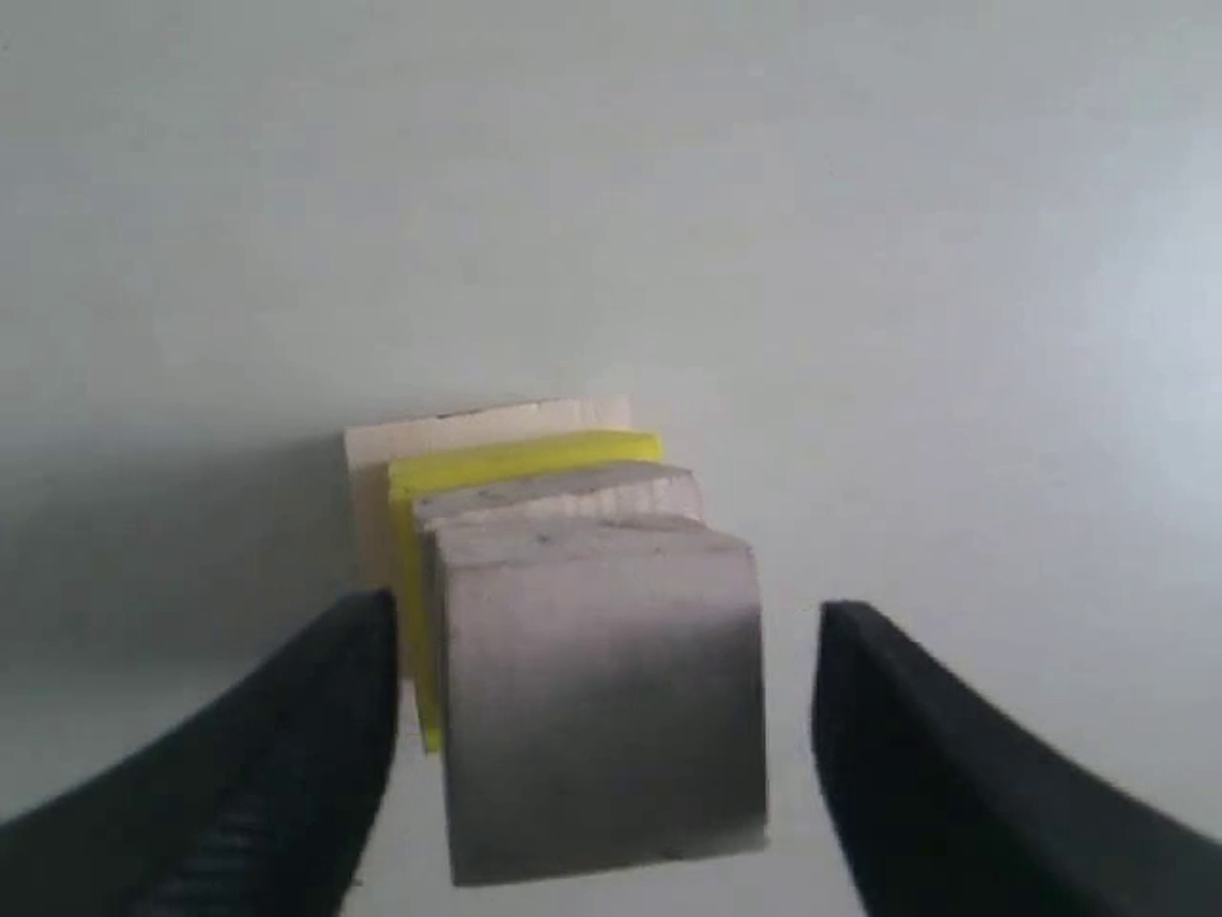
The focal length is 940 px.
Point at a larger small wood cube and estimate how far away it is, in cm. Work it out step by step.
Position in the image: (600, 654)
Edges: (593, 520), (611, 866)
Span in pixels = sqrt((611 - 593)**2 + (866 - 520)**2) = 346 px
True span ~ 4.5 cm
Depth = focal length * true span / span in pixels = 940 * 4.5 / 346 = 12.2 cm
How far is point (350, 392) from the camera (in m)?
0.327
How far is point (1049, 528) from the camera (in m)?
0.381
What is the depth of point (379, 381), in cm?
32.9
